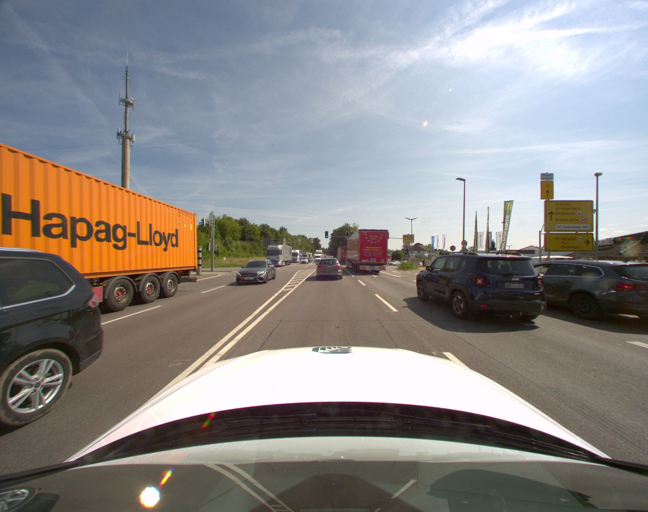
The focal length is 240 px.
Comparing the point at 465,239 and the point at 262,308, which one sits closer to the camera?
the point at 262,308

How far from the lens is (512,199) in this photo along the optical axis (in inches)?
1166

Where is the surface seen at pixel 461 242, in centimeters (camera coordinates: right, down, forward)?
(1202, -111, 2194)

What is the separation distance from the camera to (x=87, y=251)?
6691 mm

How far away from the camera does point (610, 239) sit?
22034 millimetres

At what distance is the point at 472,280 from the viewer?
5.47 meters

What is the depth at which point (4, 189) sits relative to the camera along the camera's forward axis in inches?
194

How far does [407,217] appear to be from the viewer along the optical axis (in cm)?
4227

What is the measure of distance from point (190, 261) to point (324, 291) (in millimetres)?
7059

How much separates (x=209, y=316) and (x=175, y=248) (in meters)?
5.98

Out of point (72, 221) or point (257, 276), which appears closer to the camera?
point (72, 221)

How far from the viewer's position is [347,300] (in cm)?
853

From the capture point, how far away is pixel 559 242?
37.9ft

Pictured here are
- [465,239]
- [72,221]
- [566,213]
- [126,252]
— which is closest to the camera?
[72,221]

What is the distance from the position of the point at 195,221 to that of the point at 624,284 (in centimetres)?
1574

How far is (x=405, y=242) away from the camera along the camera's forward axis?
4483 cm

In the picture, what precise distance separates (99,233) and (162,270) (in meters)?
3.24

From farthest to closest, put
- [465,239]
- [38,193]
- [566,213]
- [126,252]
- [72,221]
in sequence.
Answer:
[465,239] > [566,213] > [126,252] > [72,221] > [38,193]

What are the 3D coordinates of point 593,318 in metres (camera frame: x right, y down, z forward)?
(6.41, 1.52, 5.86)

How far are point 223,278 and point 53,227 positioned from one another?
48.0 feet

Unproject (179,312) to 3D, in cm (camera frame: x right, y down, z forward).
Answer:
(-456, 175, 741)

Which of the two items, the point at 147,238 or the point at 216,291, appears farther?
the point at 216,291

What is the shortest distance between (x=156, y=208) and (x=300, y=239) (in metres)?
47.1
